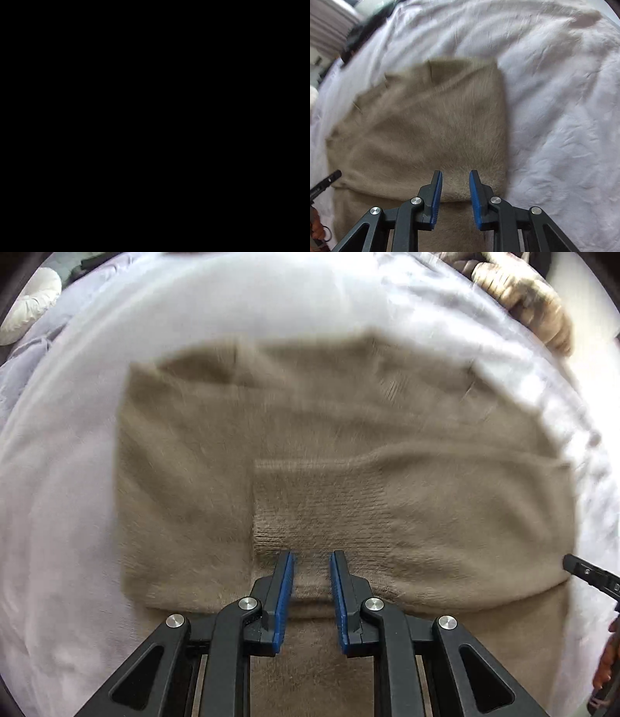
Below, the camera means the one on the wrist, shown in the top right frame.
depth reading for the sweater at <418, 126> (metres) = 0.172
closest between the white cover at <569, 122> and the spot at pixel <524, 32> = white cover at <569, 122>
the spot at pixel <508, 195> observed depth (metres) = 0.114
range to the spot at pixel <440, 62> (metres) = 0.184
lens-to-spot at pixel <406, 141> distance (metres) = 0.171
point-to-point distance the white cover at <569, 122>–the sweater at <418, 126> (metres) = 0.181
